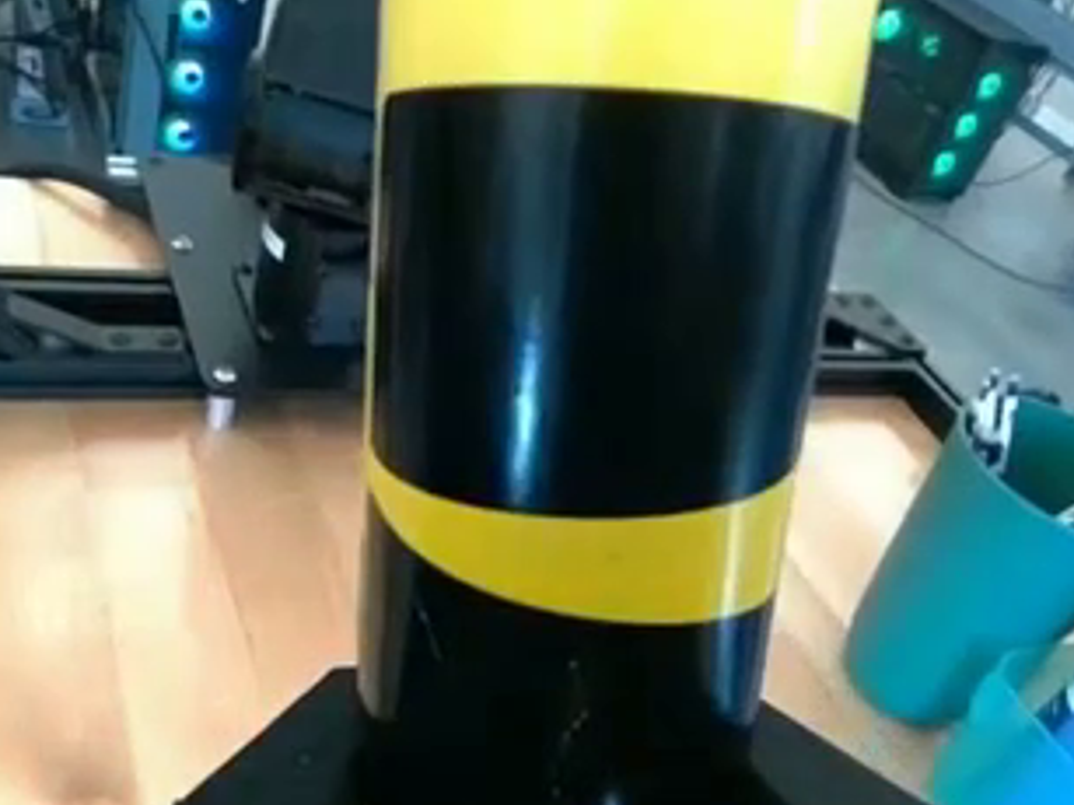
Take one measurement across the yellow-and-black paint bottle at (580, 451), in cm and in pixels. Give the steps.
Physical size ≈ 3.1 cm
Endpoints: (368, 443), (794, 461)
Size in pixels = √((794 - 368)² + (461 - 443)²) = 426 px
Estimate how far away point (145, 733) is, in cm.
37.7
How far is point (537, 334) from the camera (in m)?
0.073
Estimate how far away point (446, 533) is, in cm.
8.0
